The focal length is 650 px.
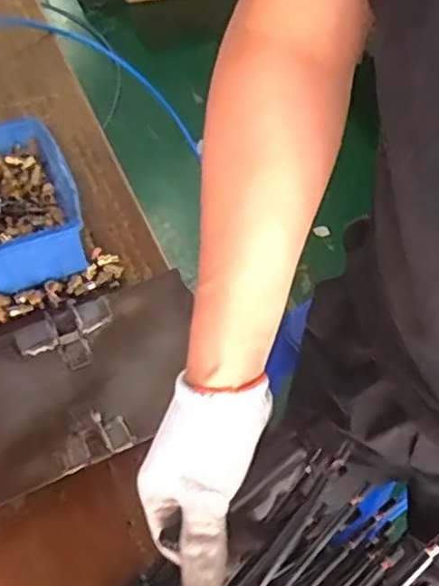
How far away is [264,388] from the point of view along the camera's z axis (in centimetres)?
45.6

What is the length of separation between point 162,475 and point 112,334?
276 millimetres

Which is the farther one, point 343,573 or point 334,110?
point 343,573

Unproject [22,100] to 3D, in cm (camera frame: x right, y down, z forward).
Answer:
(-27.5, -26.9, 93.2)

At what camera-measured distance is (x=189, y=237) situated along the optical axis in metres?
1.80

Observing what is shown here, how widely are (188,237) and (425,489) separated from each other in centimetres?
125.4

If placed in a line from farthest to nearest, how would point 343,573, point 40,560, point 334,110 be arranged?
point 40,560
point 343,573
point 334,110

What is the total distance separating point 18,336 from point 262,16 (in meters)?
0.44

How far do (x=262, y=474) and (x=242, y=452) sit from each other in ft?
0.07

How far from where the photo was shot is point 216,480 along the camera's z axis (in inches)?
16.95

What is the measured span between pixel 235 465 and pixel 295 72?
0.844 ft

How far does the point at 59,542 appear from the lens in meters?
0.62

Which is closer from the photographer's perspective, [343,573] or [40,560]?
[343,573]

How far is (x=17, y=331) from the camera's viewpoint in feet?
2.30

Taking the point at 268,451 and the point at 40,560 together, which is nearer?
the point at 268,451

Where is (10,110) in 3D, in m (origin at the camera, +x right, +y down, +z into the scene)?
(-0.303, -0.264, 0.967)

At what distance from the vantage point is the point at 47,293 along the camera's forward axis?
73.1cm

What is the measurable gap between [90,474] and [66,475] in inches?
0.87

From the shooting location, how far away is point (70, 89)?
0.98m

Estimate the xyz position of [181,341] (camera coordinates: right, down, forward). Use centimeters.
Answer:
(-3.7, 5.0, 66.4)

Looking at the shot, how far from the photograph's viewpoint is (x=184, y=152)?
6.187 ft

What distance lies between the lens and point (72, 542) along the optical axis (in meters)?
0.62

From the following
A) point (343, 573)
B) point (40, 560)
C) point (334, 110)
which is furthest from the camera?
point (40, 560)
